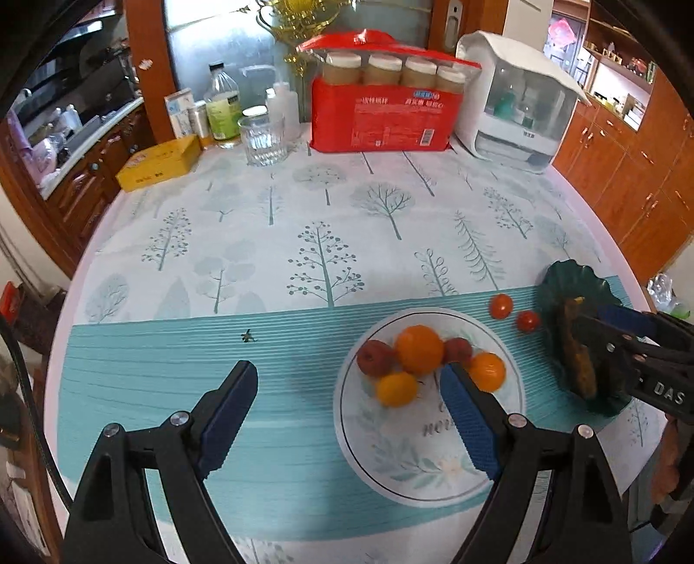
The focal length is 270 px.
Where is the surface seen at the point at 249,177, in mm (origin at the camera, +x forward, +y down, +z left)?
(402, -197, 162)

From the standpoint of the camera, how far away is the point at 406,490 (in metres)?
0.18

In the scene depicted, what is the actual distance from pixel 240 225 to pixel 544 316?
15.99 inches

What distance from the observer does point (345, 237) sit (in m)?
0.33

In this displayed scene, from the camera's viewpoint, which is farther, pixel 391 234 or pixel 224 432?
pixel 391 234

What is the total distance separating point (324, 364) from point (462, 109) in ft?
1.88

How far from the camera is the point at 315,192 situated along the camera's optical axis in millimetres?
379

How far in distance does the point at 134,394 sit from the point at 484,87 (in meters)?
0.72

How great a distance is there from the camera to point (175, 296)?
0.27 metres

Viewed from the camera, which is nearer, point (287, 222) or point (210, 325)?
point (210, 325)

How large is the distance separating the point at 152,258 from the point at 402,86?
1.542 feet

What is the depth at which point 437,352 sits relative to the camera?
221 millimetres

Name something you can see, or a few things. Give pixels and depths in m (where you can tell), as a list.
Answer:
- yellow box [158,162]: 0.379 m
- white appliance [515,103]: 0.359 m
- glass [262,139]
- white floral plate [433,485]: 0.184 m
- dark green plate [564,278]: 0.294 m

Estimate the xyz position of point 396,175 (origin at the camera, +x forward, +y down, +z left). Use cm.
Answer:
(41.4, -20.1, -8.6)

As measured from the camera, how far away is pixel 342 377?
9.41 inches

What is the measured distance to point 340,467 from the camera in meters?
0.19

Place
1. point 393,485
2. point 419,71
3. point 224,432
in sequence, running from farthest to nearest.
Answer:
point 419,71, point 393,485, point 224,432

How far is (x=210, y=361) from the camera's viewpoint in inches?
9.37
